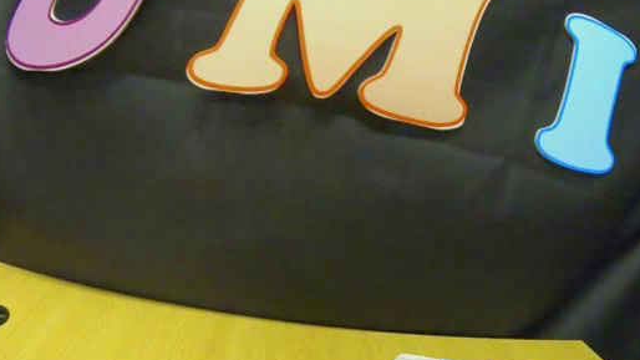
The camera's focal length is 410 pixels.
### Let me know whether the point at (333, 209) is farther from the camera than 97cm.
No.

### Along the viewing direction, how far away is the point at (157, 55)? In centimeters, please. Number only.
43.8

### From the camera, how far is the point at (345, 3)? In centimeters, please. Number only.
44.1

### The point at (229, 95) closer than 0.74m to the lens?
Yes.

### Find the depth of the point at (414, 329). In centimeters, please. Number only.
57.7

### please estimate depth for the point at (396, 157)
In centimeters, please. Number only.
50.0

